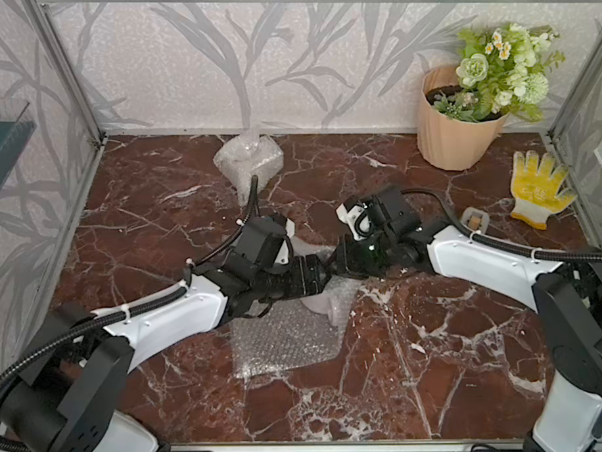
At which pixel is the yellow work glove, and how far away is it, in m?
(535, 189), 1.114 m
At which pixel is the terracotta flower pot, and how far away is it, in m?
(438, 132), 1.051 m
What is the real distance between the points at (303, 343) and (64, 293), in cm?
48.3
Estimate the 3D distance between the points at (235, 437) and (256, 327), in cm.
18.2
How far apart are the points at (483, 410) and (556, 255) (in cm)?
42.3
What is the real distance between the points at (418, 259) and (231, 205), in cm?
52.5
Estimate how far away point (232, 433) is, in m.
0.797
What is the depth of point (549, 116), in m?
1.231
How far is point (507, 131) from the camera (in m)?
1.279
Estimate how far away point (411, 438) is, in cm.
79.4
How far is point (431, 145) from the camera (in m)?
1.104
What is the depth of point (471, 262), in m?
0.609
